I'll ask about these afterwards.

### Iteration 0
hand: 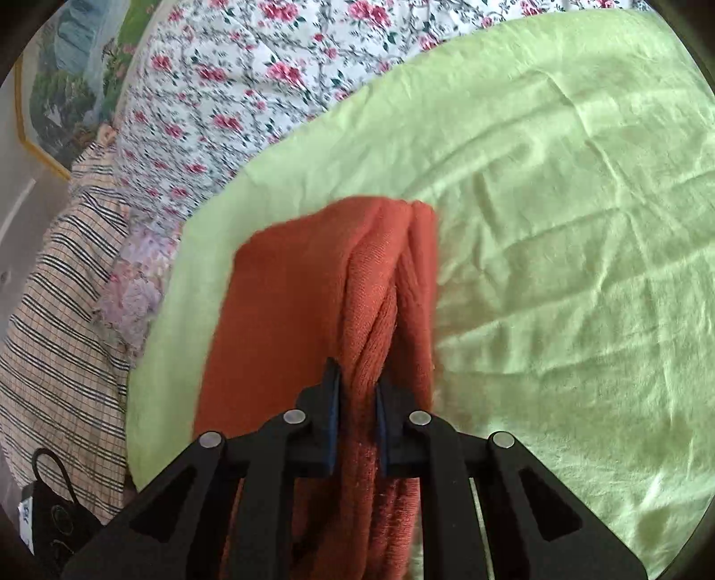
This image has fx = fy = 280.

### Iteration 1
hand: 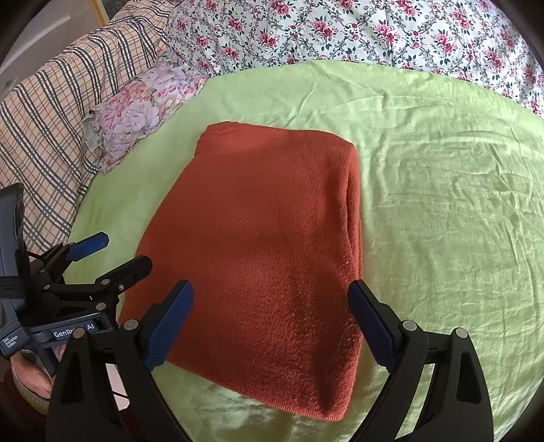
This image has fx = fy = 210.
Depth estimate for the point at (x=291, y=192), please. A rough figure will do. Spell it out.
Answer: twenty centimetres
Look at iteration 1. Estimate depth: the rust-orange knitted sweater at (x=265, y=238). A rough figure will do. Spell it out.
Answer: eighteen centimetres
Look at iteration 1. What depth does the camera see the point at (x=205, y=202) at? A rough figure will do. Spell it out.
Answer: twenty-two centimetres
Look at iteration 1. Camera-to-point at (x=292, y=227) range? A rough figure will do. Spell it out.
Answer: eighteen centimetres
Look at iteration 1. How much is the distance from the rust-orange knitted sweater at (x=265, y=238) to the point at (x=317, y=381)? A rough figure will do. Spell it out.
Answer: twelve centimetres
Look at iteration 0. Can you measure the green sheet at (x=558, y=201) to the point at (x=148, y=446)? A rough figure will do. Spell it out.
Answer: sixty-seven centimetres
